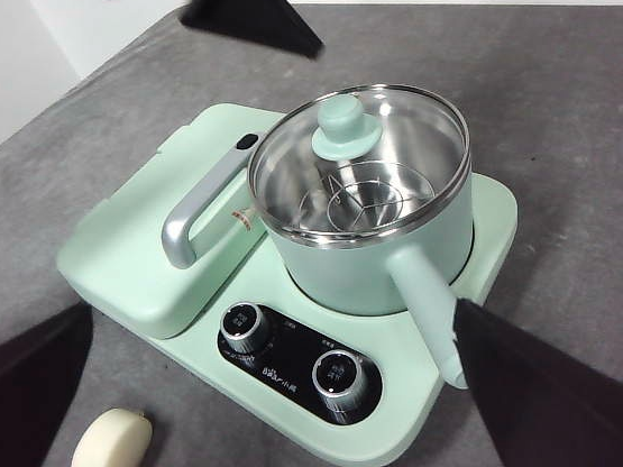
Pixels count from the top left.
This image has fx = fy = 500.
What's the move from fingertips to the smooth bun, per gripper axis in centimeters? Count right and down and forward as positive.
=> -11.9, +23.2, +18.2
